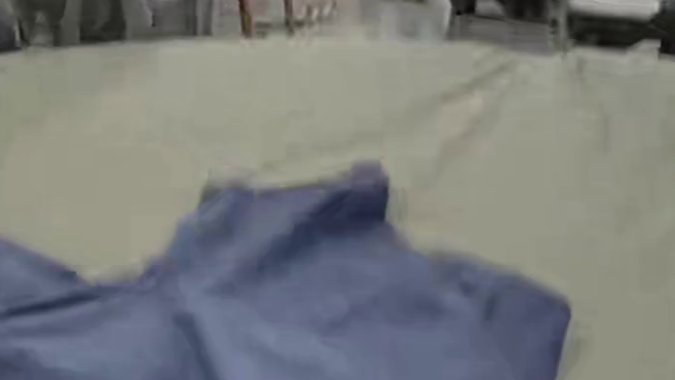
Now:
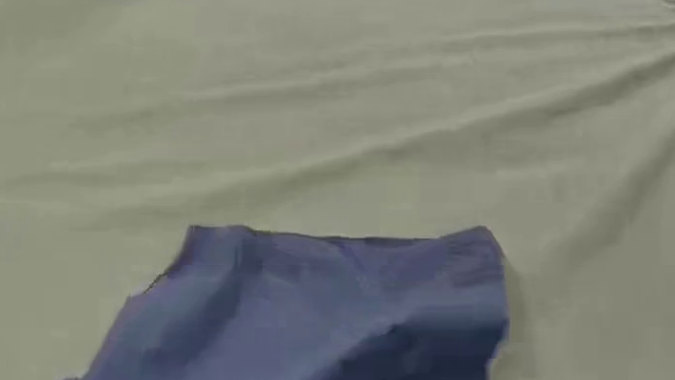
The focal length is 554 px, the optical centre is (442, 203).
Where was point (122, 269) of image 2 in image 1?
[161, 216]
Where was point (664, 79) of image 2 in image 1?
[476, 87]
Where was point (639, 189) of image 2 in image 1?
[461, 138]
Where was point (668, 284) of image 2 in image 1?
[483, 172]
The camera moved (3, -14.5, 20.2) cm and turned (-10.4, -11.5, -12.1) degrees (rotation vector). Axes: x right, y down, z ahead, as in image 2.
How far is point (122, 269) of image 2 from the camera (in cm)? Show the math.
Same point in image 1: (161, 216)
Lens distortion: too large to triangulate
Estimated depth: about 25.8 cm
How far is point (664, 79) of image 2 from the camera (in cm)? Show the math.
Same point in image 1: (476, 87)
Lens distortion: too large to triangulate
Estimated depth: about 47.9 cm
